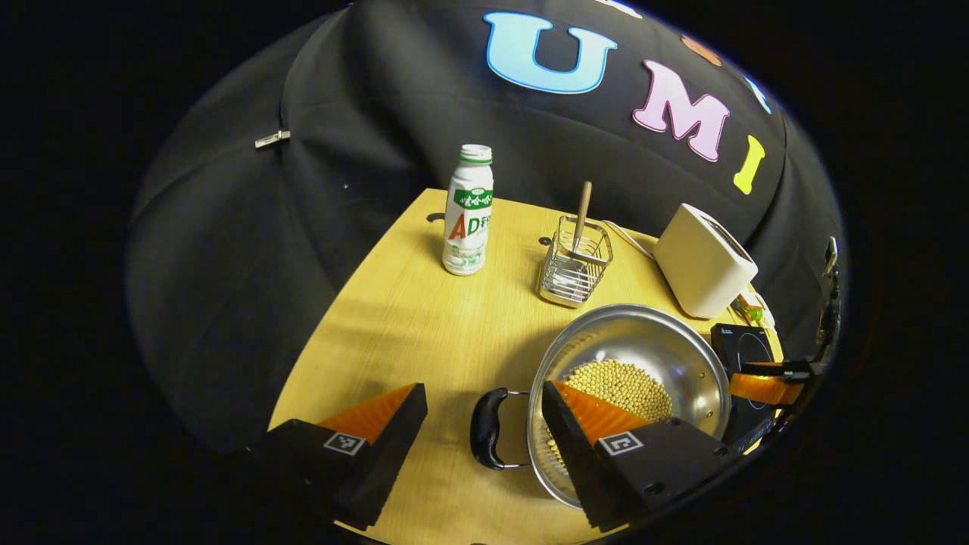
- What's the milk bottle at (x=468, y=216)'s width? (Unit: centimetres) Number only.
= 5.5
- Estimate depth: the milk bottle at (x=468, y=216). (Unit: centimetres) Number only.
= 28.1
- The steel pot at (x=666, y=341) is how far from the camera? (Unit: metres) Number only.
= 0.253
